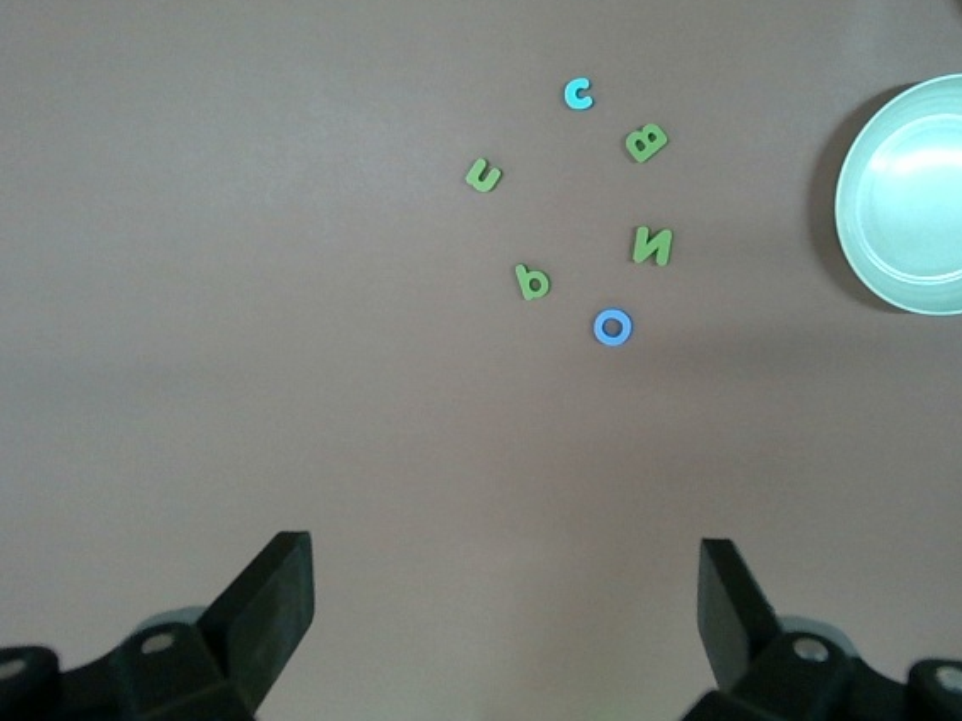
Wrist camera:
To center the green letter near <657, 245> on the gripper's axis, what sideways and vertical motion is required? Answer in a sentence. To line the gripper up with the green letter near <657, 245>, it should move 0.105 metres to the right and 0.092 metres up.
Along the approach axis only, how far from the fingertips to the green letter near <657, 245>? Answer in a sentence. To be level with the green letter near <657, 245>, the gripper must still advance 0.421 metres.
